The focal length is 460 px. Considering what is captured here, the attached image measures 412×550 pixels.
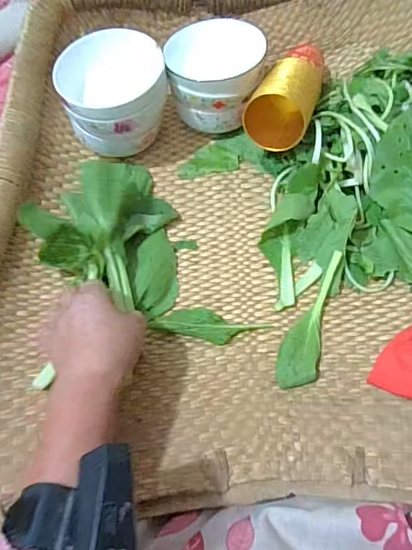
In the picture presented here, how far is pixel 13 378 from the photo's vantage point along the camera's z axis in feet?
1.405

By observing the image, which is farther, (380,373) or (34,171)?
(34,171)

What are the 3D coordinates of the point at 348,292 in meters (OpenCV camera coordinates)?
(0.151, 0.017, 0.496)

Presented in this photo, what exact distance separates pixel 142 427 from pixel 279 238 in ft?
0.815

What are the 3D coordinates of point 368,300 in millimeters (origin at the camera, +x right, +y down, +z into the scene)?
(169, 25, 490)

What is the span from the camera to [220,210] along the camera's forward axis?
559 millimetres

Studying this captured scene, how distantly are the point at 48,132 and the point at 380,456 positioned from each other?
1.657 feet

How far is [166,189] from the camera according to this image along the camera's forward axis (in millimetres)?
581

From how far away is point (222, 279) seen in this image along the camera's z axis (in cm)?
51.3

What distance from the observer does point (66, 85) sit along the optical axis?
537 millimetres

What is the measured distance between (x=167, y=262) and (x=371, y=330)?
0.222 m

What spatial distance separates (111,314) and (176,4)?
1.518 feet

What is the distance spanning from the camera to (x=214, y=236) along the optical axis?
54.3 cm

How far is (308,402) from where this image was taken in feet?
1.400

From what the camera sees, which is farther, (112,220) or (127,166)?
(127,166)

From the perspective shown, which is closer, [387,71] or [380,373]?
[380,373]

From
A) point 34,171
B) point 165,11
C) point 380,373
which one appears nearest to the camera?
point 380,373

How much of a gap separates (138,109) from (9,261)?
0.223 m

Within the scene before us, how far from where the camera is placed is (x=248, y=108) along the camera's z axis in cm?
51.9

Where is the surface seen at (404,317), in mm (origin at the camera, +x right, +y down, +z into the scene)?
(199, 40, 474)

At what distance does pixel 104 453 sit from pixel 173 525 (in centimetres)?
11.6

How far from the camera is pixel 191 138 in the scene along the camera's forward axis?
2.084 ft

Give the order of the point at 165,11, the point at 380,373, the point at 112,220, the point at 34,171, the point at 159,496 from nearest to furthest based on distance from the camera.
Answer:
the point at 159,496, the point at 380,373, the point at 112,220, the point at 34,171, the point at 165,11
